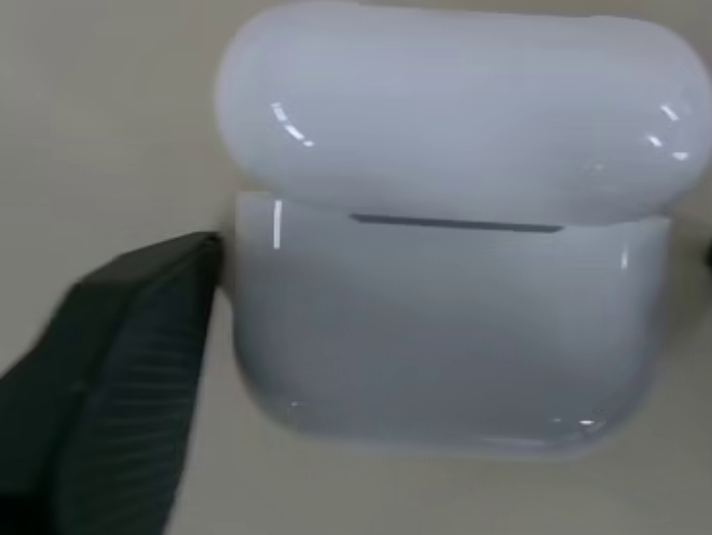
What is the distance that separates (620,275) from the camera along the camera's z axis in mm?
82

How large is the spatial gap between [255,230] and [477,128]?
0.03 meters

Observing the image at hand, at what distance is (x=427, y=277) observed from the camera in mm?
85

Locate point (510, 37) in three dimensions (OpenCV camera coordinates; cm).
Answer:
(1.5, -2.3, 7.3)

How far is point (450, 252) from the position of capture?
0.08 m

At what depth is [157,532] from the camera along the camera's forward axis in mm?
79

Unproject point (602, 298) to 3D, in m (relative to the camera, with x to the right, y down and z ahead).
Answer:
(0.027, 0.003, 0.083)

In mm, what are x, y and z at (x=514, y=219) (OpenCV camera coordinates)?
(17, -5, 80)

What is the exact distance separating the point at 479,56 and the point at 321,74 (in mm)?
16

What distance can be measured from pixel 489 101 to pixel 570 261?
2.0cm

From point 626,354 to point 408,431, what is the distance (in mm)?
26

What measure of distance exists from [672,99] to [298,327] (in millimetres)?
48

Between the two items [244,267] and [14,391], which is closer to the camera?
[14,391]

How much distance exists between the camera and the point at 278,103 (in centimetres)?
7.5

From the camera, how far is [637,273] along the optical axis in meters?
0.08

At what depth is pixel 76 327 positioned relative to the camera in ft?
0.23

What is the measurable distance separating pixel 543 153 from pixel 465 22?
0.02 metres

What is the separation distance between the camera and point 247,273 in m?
0.09

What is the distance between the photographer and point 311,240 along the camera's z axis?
86 millimetres
